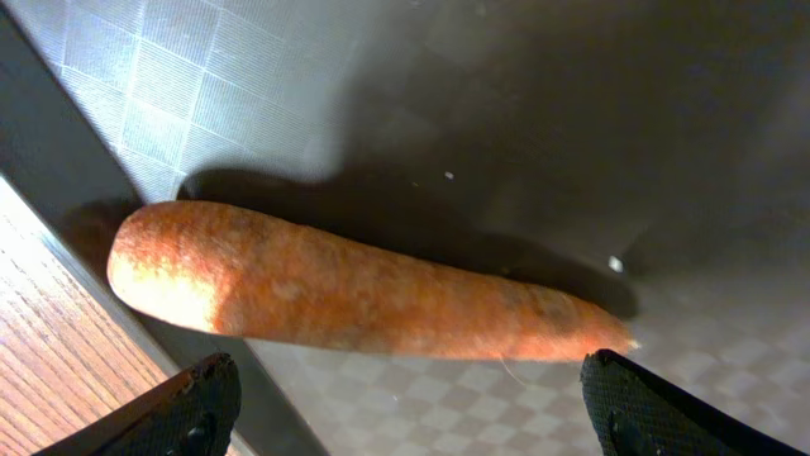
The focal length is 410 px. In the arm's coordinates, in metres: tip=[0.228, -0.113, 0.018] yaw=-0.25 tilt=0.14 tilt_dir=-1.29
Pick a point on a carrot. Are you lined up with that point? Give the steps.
Carrot: at (232, 272)
Going straight down, the gripper lands at: (403, 363)
Gap right in the picture ≈ -0.034 m
Gap up in the picture ≈ 0.028 m
Picture right, in the arm's axes = (cos(yaw), sin(yaw)) = (cos(-0.25), sin(-0.25)) = (0.969, -0.247)
Picture up, in the arm's axes = (-sin(yaw), cos(yaw)) = (0.247, 0.969)
Move = gap right × picture right + gap up × picture up = -0.034 × (0.969, -0.247) + 0.028 × (0.247, 0.969) = (-0.026, 0.036) m
Target = tip + move = (0.228, -0.113) + (-0.026, 0.036) = (0.202, -0.077) m
Length of the move = √((-0.026)² + 0.036²) = 0.044 m
Lined up (within 0.02 m)? 0.044 ≥ 0.02, so no
